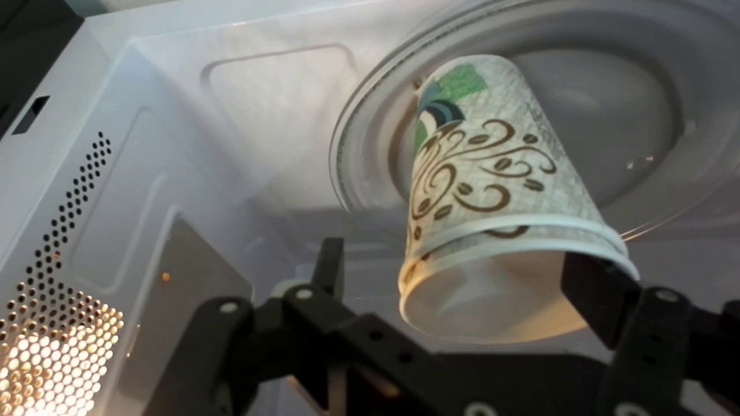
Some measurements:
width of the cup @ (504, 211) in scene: 7.4 cm
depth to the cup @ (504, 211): 14.1 cm
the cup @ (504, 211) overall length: 11.4 cm
